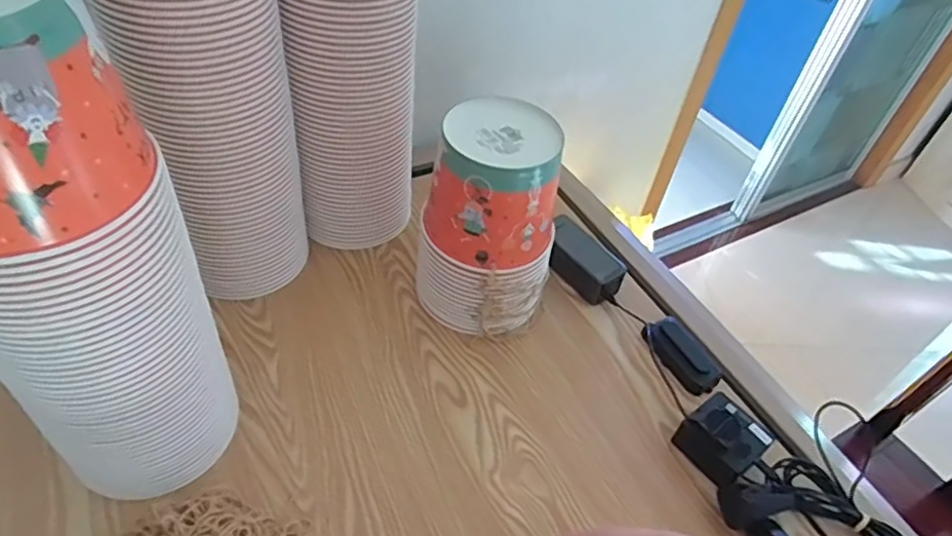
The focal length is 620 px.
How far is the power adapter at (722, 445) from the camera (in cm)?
69.0
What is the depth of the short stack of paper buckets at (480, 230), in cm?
73.5
